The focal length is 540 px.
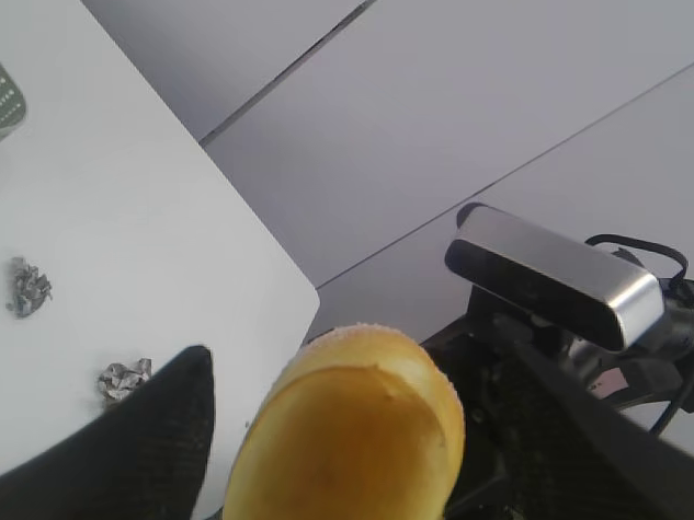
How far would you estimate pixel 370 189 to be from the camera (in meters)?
1.011

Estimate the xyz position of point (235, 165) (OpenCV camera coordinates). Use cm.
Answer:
(-21.7, -18.3, 104.1)

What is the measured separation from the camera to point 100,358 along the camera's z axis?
1.566 feet

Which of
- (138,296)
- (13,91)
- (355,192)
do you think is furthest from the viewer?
(355,192)

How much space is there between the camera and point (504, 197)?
0.969 metres

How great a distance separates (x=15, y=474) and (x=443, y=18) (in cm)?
88.8

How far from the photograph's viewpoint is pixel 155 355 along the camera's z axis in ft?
1.725

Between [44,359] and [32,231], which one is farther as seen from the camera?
[32,231]

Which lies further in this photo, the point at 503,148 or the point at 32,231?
the point at 503,148

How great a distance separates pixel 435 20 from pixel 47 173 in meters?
0.607

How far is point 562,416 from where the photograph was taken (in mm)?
90

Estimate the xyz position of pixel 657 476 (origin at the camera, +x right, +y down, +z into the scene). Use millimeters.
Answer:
(40, 28, 72)

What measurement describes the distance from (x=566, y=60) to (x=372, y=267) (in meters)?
0.509

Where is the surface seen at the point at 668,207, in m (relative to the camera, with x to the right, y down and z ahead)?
(0.543, -0.089, 0.916)

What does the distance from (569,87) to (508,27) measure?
0.137 m

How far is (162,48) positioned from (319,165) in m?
0.340

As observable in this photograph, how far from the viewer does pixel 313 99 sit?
94.2cm

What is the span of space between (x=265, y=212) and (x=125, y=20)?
41.7cm

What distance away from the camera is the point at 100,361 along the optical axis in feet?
1.562

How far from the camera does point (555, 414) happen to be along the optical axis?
0.305ft

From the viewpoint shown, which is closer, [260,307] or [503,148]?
[260,307]

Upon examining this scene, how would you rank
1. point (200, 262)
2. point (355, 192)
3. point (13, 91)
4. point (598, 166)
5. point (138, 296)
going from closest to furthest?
1. point (13, 91)
2. point (138, 296)
3. point (200, 262)
4. point (598, 166)
5. point (355, 192)

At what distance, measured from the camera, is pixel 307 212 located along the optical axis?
1062mm
